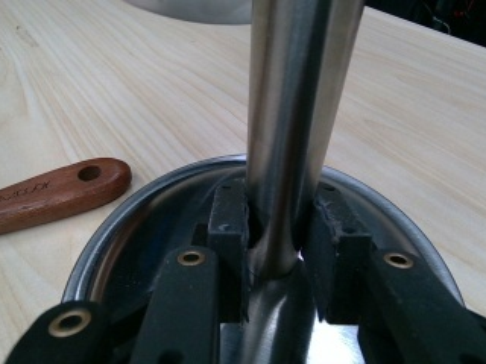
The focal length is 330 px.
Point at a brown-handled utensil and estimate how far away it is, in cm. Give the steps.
Position in the image: (73, 188)
Opposite edges: (17, 184), (30, 226)
Apparent size = sqrt((30 - 17)**2 + (226 - 184)**2) = 44 px
True size ~ 1.9 cm
Depth = focal length * true size / apparent size = 330 * 1.9 / 44 = 14.2 cm
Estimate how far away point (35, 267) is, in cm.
13.0
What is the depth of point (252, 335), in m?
0.088
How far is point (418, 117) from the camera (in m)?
0.211
